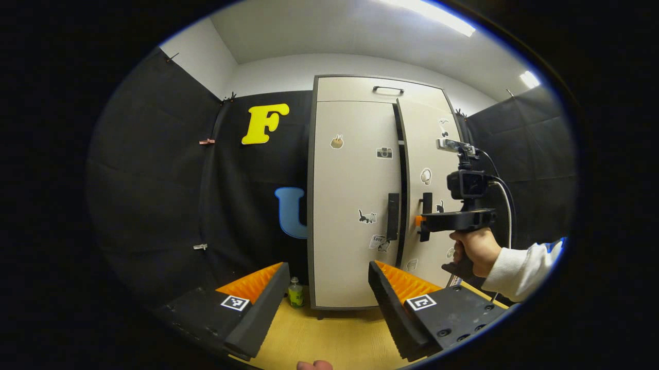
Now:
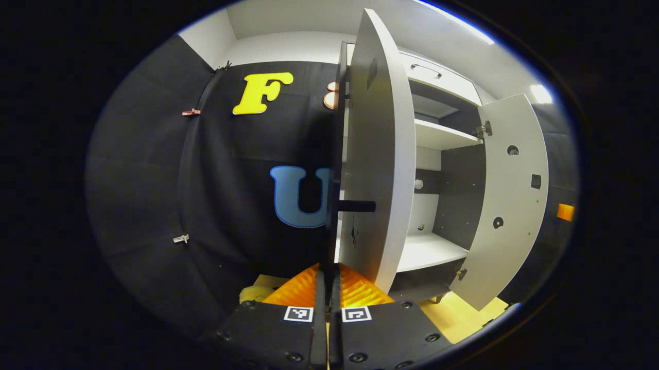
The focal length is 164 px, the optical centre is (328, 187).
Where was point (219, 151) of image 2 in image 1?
[232, 175]
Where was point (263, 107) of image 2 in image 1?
[266, 137]
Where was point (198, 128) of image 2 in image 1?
[214, 155]
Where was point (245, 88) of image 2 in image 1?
[250, 120]
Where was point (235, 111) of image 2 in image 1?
[243, 141]
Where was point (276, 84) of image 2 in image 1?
[275, 115]
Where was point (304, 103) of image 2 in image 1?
[299, 131]
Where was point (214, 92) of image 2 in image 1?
[224, 122]
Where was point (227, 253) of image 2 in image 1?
[239, 260]
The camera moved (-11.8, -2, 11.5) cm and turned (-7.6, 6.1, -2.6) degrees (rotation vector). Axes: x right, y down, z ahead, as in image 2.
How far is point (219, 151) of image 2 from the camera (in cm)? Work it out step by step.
In image 1: (232, 175)
Lens distortion: too large to triangulate
Depth by eye ≈ 62.6 cm
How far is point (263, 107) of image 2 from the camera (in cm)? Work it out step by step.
In image 1: (266, 137)
Lens distortion: too large to triangulate
Depth by eye ≈ 64.9 cm
